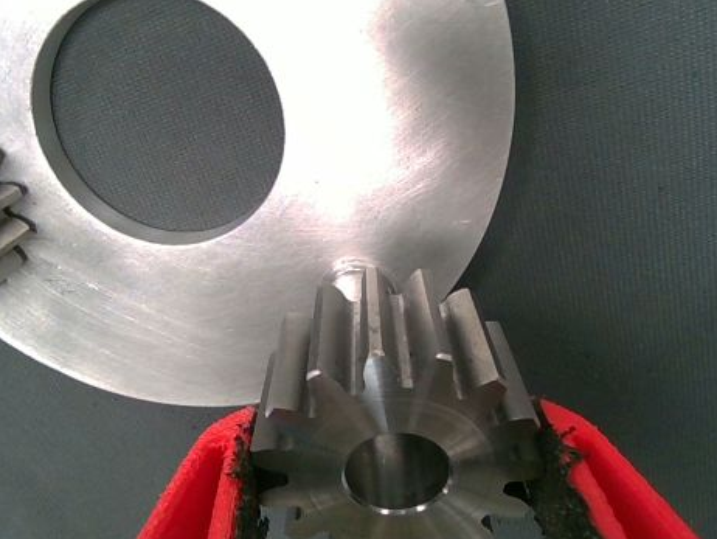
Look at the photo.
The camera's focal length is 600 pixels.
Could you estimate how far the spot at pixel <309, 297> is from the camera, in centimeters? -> Around 13.0 cm
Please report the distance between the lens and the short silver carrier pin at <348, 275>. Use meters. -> Around 0.126 m
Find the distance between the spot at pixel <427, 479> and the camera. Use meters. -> Around 0.088 m
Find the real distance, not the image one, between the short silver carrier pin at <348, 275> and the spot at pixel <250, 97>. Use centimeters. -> Around 4.1 cm
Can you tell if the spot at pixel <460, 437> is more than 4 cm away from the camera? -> Yes
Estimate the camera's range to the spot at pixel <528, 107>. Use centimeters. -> Around 11.8 cm
